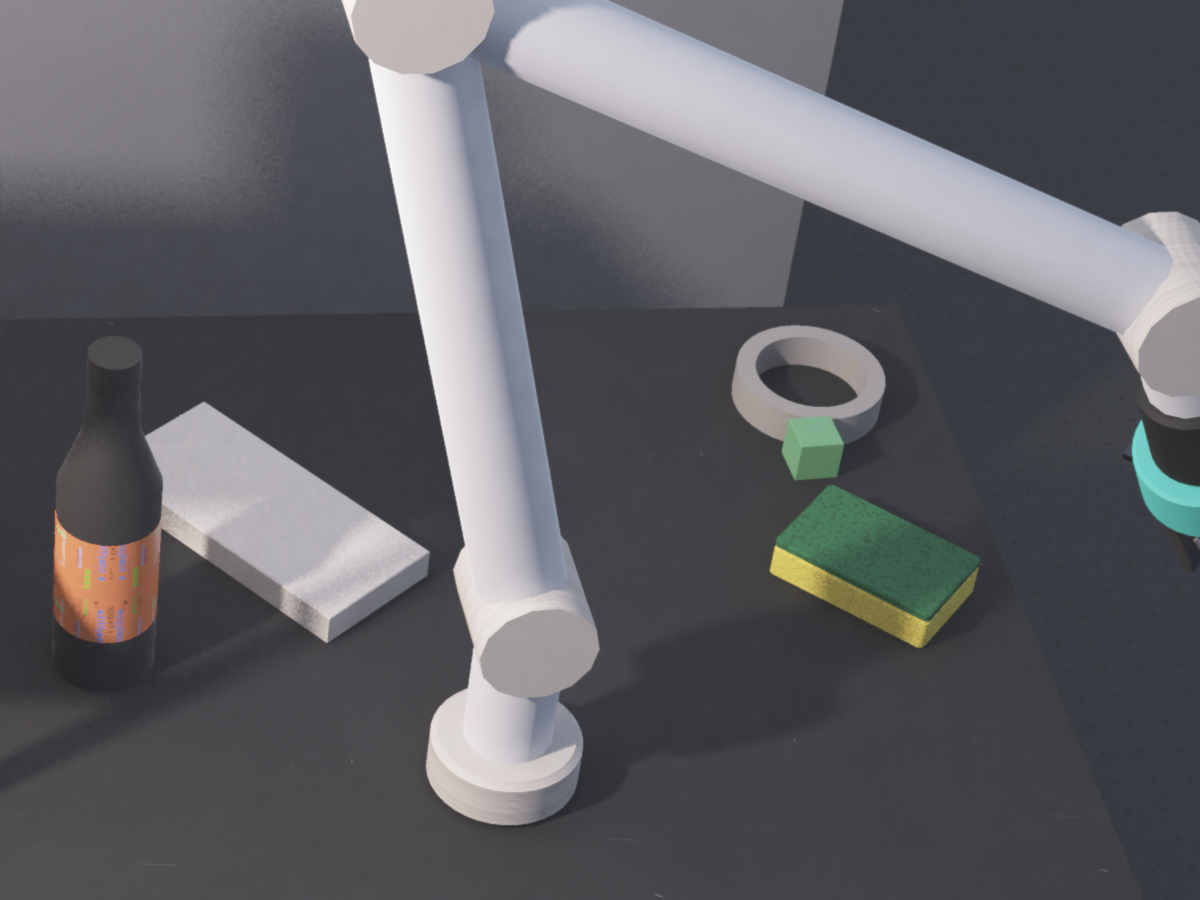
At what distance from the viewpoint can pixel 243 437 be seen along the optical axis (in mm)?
2104

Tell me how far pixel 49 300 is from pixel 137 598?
672 mm

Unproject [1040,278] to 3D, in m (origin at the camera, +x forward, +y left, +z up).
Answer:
(1.691, -0.226, 0.088)

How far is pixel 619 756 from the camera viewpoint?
195.4 centimetres

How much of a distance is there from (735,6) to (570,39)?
3.023 feet

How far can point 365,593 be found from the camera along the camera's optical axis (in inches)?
78.94

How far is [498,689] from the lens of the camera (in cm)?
183.1

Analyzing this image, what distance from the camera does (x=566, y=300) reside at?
2621 millimetres

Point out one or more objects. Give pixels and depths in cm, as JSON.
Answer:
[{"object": "box", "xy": [278, 525], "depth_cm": 204.3}]

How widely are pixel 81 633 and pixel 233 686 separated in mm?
101

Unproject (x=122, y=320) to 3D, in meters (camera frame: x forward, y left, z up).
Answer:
(2.215, 0.321, 0.087)

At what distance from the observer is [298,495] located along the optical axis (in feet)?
6.782

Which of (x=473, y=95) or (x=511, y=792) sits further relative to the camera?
(x=511, y=792)

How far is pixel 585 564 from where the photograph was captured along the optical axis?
208.2 cm

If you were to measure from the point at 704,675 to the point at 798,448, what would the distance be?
0.691 feet

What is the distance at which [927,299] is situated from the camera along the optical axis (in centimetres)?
338.6

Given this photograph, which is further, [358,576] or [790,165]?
[358,576]

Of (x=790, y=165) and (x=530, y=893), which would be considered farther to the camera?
(x=530, y=893)
